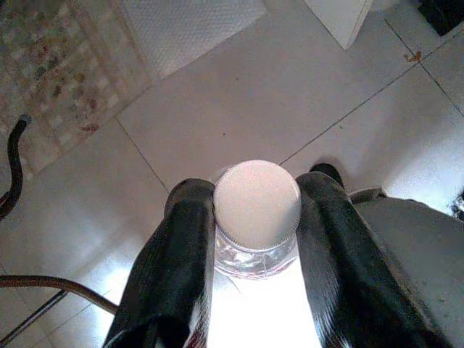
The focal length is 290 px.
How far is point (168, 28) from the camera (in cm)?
65.6
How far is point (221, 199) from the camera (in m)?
0.09
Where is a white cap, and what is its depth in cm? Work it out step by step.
Position in the image: (257, 195)
Opposite edges: (257, 160), (257, 250)
Apparent size = 250 - 160 = 90 px
Real size ≈ 2.7 cm
Depth = focal length × real size / apparent size = 290 × 2.7 / 90 = 8.7 cm
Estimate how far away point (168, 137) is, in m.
0.69
